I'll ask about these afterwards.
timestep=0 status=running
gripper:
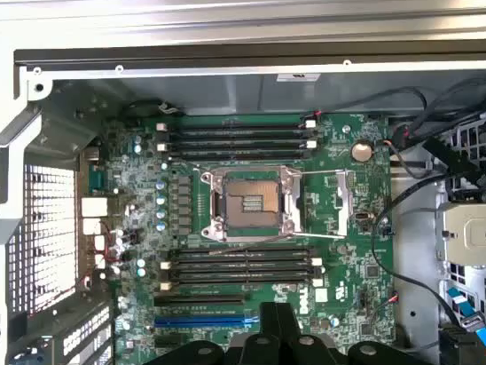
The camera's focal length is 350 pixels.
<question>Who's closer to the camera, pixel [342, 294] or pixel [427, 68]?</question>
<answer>pixel [427, 68]</answer>
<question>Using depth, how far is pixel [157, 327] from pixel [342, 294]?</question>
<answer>18.9cm</answer>
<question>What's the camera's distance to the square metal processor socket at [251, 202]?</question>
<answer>35.5cm</answer>
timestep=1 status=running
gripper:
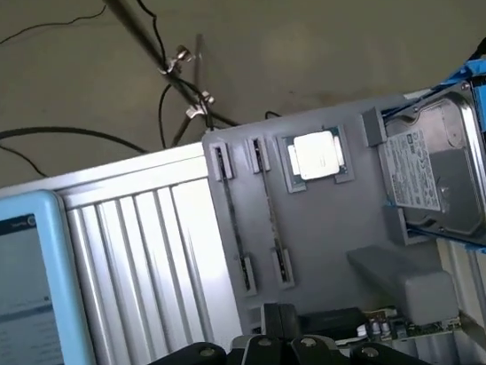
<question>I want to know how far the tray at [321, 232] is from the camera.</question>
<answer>34.3cm</answer>
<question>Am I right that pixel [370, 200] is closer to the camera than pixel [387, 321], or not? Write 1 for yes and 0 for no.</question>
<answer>0</answer>
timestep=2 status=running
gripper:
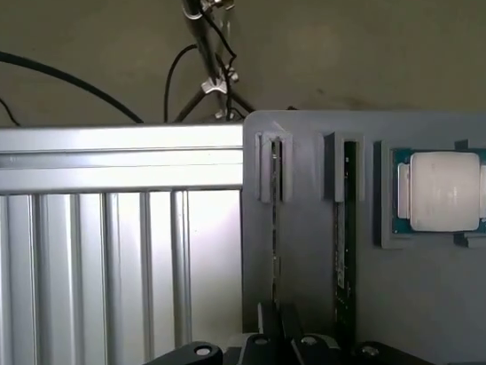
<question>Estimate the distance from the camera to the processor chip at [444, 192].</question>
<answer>18.1cm</answer>
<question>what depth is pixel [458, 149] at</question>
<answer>18.9cm</answer>
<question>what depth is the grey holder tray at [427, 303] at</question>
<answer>19.5cm</answer>
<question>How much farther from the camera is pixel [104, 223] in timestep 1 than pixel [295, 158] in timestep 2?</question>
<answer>16.2cm</answer>
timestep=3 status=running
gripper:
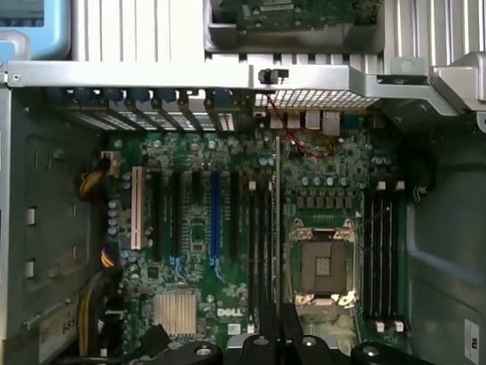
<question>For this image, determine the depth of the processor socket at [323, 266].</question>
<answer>37.4cm</answer>
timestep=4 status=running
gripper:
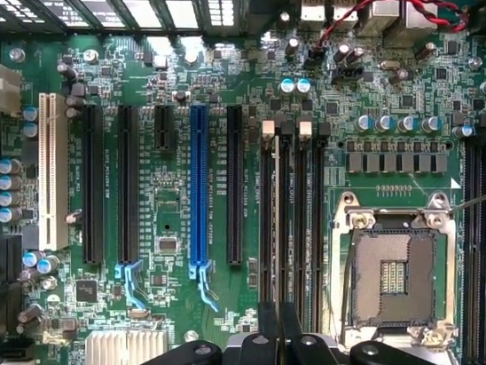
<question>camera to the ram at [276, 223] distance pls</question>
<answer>20.1cm</answer>
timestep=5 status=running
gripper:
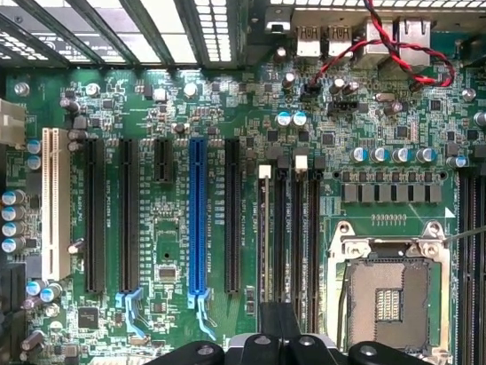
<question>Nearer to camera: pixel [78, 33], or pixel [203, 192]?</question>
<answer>pixel [78, 33]</answer>
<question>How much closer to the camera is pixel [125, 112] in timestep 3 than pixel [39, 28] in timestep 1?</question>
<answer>94.7cm</answer>
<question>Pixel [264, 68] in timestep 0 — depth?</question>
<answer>20.9cm</answer>
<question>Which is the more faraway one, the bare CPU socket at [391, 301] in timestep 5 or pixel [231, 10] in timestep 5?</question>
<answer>the bare CPU socket at [391, 301] in timestep 5</answer>
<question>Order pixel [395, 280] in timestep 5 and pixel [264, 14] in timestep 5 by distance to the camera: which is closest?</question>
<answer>pixel [264, 14] in timestep 5</answer>
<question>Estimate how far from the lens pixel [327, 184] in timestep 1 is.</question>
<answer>34.3cm</answer>
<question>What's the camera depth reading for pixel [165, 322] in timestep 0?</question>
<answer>34.6cm</answer>
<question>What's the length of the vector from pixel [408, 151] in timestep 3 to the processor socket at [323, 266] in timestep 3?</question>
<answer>15.4cm</answer>
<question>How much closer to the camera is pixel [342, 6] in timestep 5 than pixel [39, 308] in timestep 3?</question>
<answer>9.1cm</answer>
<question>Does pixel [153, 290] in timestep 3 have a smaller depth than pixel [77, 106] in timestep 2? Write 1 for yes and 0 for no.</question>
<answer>1</answer>
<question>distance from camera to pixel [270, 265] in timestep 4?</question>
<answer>20.6cm</answer>
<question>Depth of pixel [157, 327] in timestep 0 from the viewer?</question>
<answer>34.7cm</answer>
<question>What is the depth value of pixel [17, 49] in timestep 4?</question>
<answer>20.0cm</answer>
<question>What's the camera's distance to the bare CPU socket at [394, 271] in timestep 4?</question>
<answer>20.7cm</answer>
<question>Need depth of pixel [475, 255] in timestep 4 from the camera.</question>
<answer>20.6cm</answer>
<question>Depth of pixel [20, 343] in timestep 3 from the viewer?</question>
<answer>24.4cm</answer>
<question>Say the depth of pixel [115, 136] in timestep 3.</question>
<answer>37.7cm</answer>
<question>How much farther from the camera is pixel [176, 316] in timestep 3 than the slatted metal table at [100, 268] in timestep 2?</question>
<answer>16.8cm</answer>
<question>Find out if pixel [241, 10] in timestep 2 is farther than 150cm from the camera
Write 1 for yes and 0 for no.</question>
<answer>0</answer>
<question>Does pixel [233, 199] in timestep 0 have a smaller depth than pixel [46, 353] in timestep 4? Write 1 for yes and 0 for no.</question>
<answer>0</answer>
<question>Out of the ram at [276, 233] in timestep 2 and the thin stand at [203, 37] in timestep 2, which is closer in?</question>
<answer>the ram</answer>
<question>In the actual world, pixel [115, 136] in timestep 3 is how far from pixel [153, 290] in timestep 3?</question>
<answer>17.1cm</answer>
